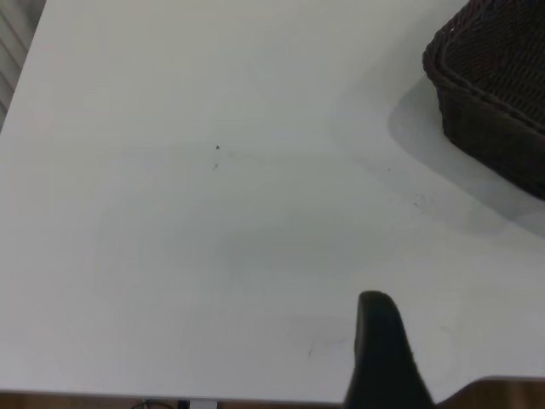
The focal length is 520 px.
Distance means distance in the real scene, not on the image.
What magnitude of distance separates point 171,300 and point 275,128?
0.194 m

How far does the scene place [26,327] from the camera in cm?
42.1

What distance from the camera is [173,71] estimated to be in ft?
1.777

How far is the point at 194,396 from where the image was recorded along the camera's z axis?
0.400m

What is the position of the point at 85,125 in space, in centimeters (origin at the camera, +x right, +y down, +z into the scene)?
(-18.7, -8.3, 50.9)

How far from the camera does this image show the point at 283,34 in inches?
22.31

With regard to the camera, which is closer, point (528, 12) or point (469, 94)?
point (469, 94)

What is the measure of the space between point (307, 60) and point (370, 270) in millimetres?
240

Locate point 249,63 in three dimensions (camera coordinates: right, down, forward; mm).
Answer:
(-31, -155, 548)

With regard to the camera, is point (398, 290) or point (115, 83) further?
point (115, 83)

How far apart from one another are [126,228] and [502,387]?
335 mm

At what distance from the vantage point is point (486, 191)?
482mm

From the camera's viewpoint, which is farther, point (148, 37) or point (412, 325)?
point (148, 37)

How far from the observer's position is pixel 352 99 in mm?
528

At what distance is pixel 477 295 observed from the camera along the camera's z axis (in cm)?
43.7

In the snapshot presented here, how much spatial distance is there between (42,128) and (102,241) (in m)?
0.141

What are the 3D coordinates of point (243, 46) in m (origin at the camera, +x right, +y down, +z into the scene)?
(-0.037, -0.175, 0.558)

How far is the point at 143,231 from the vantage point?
0.459m

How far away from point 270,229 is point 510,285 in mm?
208

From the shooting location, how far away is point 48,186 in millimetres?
478

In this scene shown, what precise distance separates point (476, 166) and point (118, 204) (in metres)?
0.332
